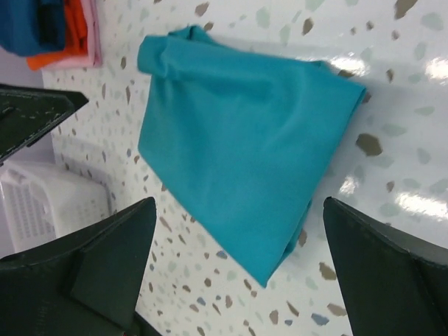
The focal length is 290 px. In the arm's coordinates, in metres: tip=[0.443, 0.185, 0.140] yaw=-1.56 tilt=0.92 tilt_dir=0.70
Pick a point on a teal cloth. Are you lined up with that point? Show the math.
Teal cloth: pixel (243, 130)
Spot straight below the gripper: (317, 172)
Gap right in the picture: about -0.077 m
Gap up in the picture: about 0.026 m
Picture right, in the arm's axes = (cos(yaw), sin(yaw)) = (cos(-1.56), sin(-1.56)) = (0.011, -1.000)
Picture up, in the arm's axes = (-sin(yaw), cos(yaw)) = (1.000, 0.011)
Move = gap right * picture right + gap up * picture up = -0.077 * (0.011, -1.000) + 0.026 * (1.000, 0.011) = (0.025, 0.077) m
Target = tip + move = (0.443, 0.185) + (0.025, 0.077) = (0.468, 0.262) m
Distance to move = sqrt(0.025^2 + 0.077^2) = 0.081 m
Lined up (within 0.02 m)? 0.081 >= 0.02, so no
